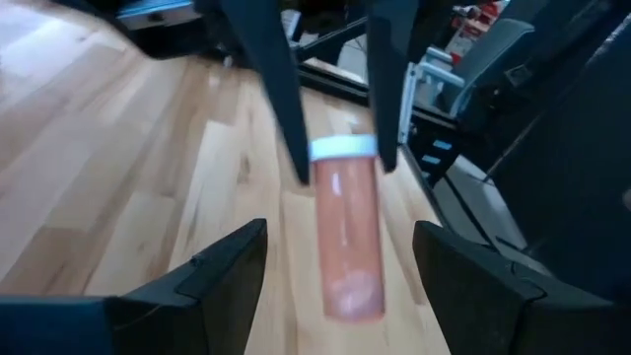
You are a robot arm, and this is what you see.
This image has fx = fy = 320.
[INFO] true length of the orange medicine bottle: 6.4 cm
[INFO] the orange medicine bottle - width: 2.2 cm
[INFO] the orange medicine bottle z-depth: 10.8 cm
